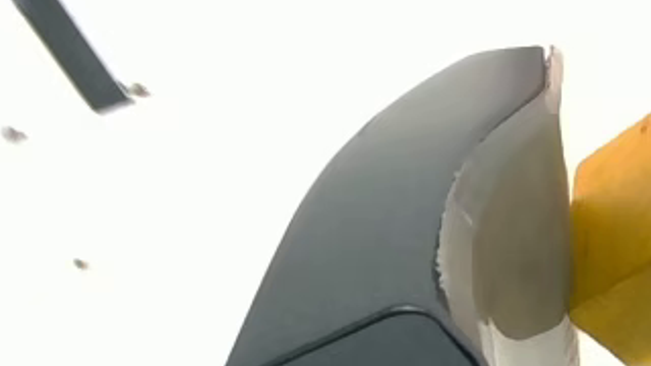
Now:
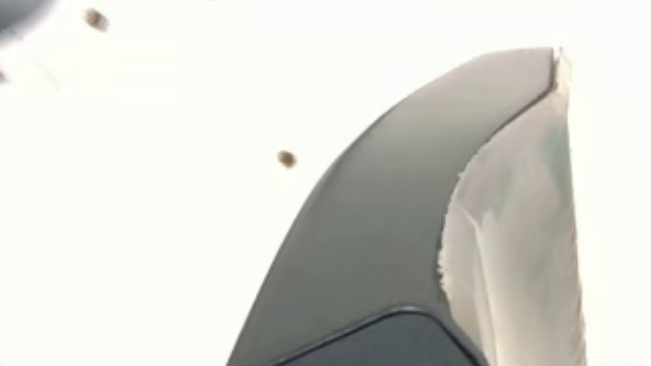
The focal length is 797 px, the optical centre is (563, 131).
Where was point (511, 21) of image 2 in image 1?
[259, 177]
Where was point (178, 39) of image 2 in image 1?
out of view
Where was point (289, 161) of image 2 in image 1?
[84, 265]
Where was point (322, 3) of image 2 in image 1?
[106, 151]
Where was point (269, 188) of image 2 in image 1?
[68, 284]
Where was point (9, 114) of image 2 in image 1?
out of view
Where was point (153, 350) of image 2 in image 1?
out of view
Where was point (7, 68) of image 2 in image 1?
out of view
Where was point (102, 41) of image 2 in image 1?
out of view
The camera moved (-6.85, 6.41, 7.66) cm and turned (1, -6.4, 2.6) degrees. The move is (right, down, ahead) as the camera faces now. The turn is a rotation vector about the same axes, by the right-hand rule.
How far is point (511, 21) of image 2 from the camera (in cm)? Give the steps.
In image 1: (259, 177)
Lens distortion: small
With the camera's turn undone = (259, 177) rotated by (-1, 6.4, -2.6) degrees = (359, 200)
Disparity in y = 200 - 21 = 179 px
Pixels from centre = 200 - 131 = 69 px
Depth = (focal length * move down - pixels from centre * move ahead) / disparity = (797 * 6.41 - 69 * 7.66) / 179 = (5108.77 - 528.54) / 179 = 4580.23 / 179 = 25.6 cm
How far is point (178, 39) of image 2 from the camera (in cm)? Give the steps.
In image 1: out of view, so can't triangulate
Depth by eye ~ 28.0 cm
